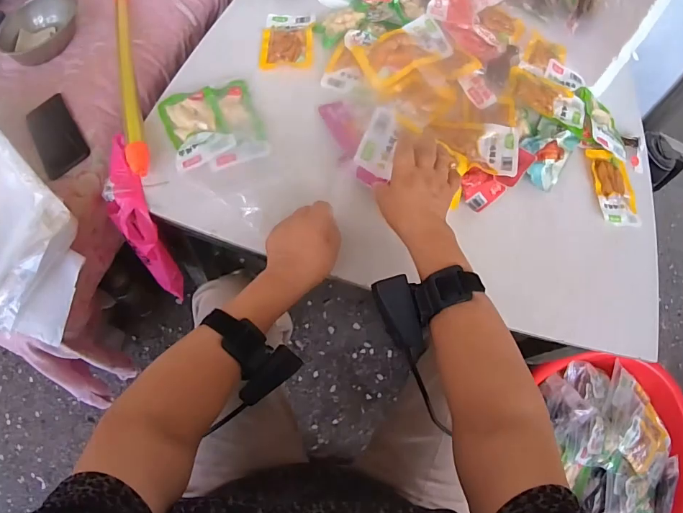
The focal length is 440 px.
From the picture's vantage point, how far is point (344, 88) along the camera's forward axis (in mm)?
600

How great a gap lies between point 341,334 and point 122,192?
0.585 metres

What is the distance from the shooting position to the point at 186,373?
0.353 metres

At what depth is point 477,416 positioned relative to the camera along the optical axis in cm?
33.3

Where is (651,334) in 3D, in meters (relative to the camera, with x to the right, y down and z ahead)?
(0.456, 0.133, 0.530)

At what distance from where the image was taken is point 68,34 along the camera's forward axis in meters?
0.625

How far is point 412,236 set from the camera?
441 mm

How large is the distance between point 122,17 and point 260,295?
59.6cm

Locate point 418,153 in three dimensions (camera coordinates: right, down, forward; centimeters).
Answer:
(8.4, -11.1, 46.6)

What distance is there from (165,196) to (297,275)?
208 mm

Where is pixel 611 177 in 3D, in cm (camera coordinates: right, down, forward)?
(43.4, -11.3, 60.4)

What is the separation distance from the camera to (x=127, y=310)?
2.797ft

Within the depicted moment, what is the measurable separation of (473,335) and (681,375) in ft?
3.874

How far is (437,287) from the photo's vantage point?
403 mm

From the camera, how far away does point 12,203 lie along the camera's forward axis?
18.17 inches

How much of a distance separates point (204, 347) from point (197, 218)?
0.190 meters

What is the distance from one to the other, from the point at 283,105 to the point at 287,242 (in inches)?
8.99

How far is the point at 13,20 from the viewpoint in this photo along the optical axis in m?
0.612
